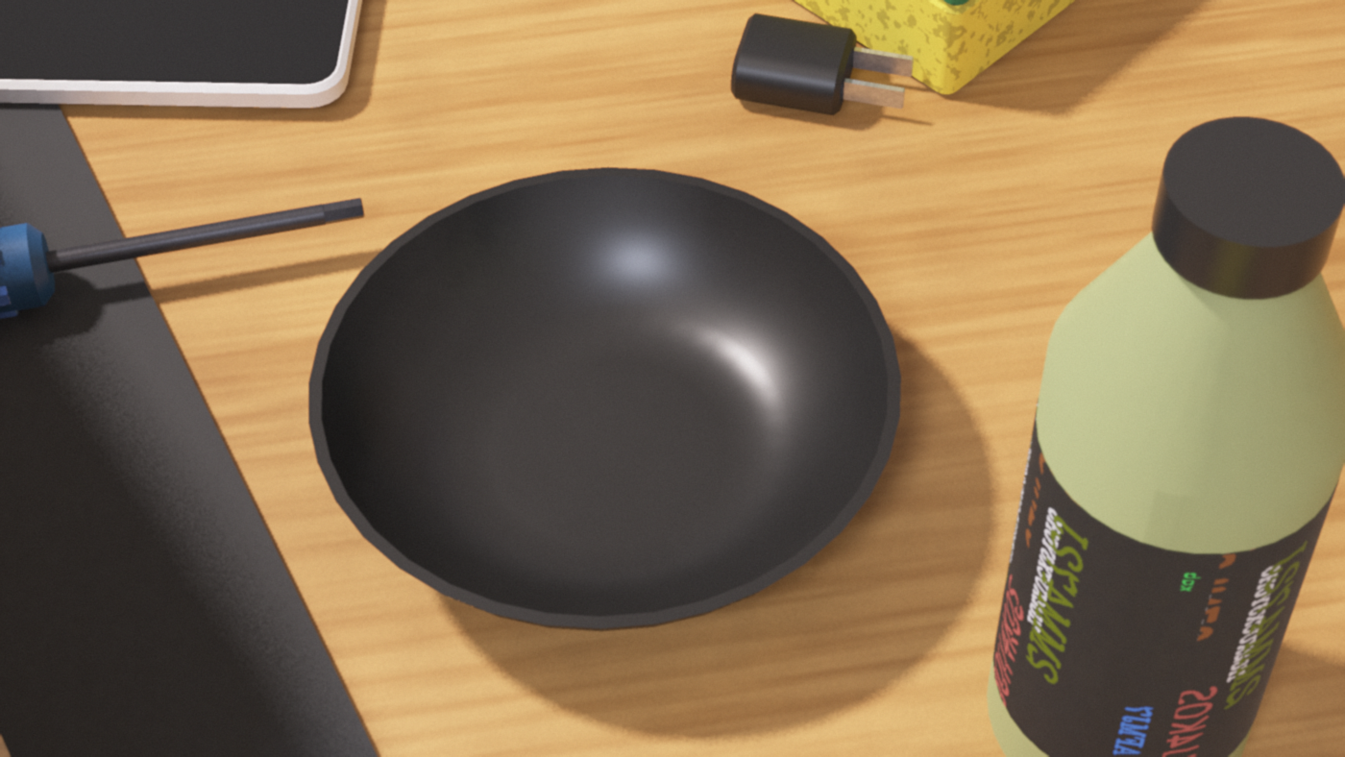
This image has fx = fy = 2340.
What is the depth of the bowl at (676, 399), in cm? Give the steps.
Real span ~ 13.4 cm
Opposite edges: (308, 399), (899, 399)
Span in the image = 899 - 308 = 591 px
Distance from the camera = focal length * real span / span in the image = 2340 * 13.4 / 591 = 53.1 cm
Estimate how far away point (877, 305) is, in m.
0.549
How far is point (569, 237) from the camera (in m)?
0.580
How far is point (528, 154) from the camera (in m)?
0.624
